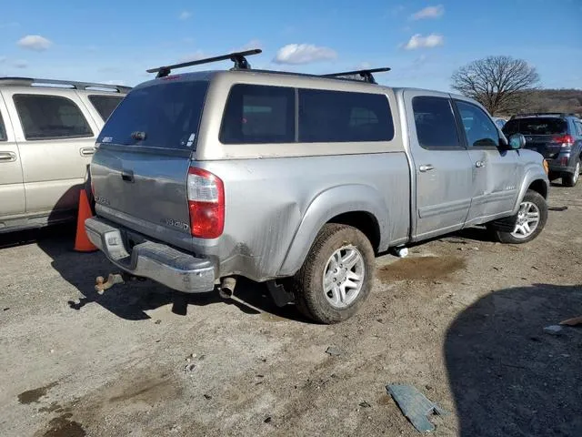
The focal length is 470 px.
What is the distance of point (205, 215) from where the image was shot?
9.61 feet

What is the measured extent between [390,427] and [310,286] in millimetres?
1195

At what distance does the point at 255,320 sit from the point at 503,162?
3.42 m

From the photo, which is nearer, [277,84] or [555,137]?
[277,84]

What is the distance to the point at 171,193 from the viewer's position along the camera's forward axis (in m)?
3.08

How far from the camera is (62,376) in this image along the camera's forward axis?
3.16 meters

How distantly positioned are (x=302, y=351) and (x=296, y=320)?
522 millimetres

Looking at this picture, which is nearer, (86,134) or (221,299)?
(221,299)

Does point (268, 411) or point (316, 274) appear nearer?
point (268, 411)

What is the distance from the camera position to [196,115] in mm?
3109

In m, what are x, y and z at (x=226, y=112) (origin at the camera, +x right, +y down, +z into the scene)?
(-0.42, -0.70, 3.08)

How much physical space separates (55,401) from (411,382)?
7.33 ft

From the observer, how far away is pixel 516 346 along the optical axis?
347cm

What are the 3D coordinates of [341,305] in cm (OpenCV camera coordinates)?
(41, 71, 384)

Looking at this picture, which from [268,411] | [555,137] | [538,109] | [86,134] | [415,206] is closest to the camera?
[268,411]

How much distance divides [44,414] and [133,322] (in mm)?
1221

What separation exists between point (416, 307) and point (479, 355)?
904 mm

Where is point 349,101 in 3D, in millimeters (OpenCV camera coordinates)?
(494, -983, 3947)

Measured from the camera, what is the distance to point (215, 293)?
14.6 feet

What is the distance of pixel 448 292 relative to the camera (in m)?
4.52

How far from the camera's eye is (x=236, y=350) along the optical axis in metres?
3.47

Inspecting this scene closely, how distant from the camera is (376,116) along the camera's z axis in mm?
4117

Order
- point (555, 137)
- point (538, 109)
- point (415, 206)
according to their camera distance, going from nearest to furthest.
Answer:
1. point (415, 206)
2. point (555, 137)
3. point (538, 109)
